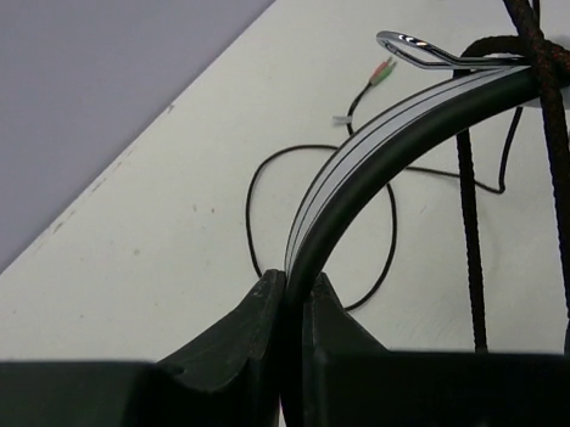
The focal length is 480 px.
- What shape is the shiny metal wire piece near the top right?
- It is bent into a long, narrow loop with a rounded end.
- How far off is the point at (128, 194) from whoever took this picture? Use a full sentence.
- By my estimate, the point at (128, 194) is 65.8 centimeters from the camera.
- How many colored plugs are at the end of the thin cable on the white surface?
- Two
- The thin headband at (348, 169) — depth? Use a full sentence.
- The camera sees the thin headband at (348, 169) at a depth of 12.3 centimeters.
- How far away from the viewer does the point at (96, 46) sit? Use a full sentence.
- The camera sees the point at (96, 46) at a depth of 61.9 centimeters.
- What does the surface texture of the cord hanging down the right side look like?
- It looks braided, with small reddish flecks on black.
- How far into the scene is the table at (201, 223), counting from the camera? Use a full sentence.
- The depth at the table at (201, 223) is 58.8 centimeters.
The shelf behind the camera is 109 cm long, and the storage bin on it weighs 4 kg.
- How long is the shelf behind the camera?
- 109 cm
